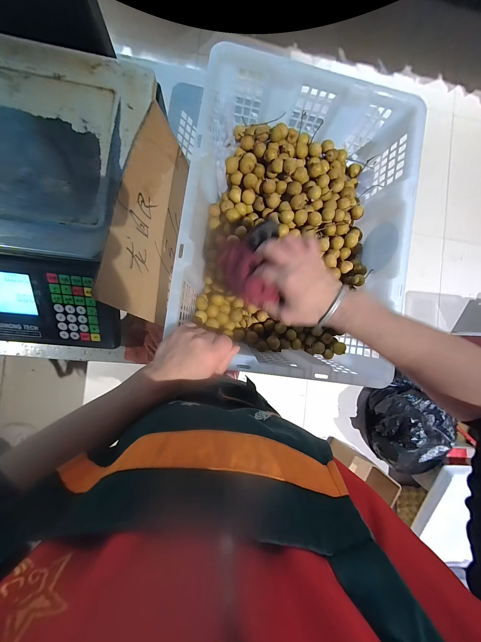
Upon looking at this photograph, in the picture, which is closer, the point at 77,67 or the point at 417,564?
the point at 417,564

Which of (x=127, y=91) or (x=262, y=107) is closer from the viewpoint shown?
(x=127, y=91)

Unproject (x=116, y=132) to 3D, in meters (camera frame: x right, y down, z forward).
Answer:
(-0.172, -0.261, 0.336)

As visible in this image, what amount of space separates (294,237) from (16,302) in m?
0.442

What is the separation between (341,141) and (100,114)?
403 mm

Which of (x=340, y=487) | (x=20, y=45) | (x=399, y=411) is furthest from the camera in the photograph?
(x=399, y=411)

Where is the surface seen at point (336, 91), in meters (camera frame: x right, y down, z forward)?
(0.147, -0.350, 0.371)

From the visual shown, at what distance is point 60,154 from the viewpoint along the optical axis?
32.8 centimetres

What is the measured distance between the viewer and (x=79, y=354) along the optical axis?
18.51 inches

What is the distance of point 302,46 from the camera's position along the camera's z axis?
118.8 centimetres

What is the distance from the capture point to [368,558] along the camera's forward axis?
0.131 meters

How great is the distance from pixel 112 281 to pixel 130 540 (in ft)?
0.836

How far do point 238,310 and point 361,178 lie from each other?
356 mm

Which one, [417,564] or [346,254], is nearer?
[417,564]

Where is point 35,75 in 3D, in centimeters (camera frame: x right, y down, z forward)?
(-27.5, -32.9, 32.5)

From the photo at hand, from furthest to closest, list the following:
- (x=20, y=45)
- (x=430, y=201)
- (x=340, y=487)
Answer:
(x=430, y=201)
(x=20, y=45)
(x=340, y=487)

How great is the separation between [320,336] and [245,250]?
23.5cm

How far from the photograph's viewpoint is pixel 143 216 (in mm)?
352

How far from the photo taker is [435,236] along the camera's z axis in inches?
54.20

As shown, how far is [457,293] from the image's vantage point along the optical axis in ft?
5.198

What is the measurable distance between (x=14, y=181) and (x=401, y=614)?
1.778ft

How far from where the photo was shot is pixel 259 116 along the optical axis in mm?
426

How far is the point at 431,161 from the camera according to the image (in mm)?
1342
